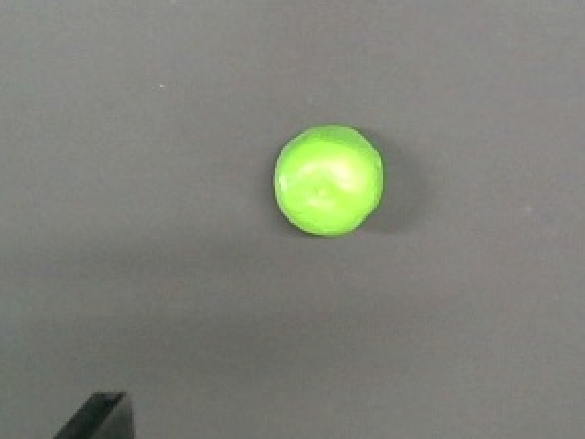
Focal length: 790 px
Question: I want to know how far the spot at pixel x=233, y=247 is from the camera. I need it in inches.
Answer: 24.9in or so.

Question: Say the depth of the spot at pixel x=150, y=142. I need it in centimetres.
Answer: 62.0cm from the camera.

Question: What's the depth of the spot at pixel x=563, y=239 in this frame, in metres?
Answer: That's 0.594m.

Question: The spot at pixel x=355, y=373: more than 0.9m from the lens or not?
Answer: No.

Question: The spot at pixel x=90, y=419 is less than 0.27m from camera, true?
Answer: Yes.

